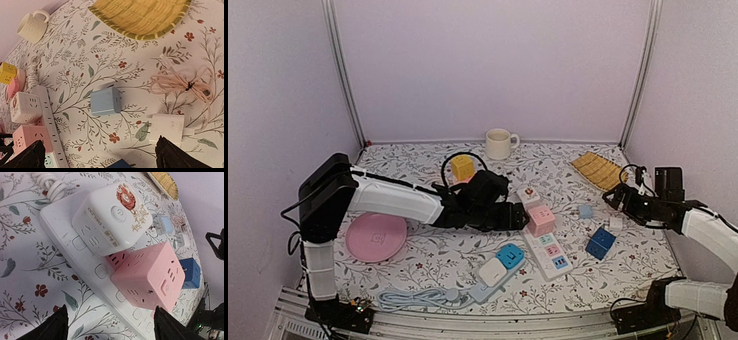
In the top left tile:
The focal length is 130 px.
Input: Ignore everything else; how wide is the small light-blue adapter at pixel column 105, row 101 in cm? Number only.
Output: 5
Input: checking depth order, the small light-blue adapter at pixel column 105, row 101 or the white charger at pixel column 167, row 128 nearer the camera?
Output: white charger
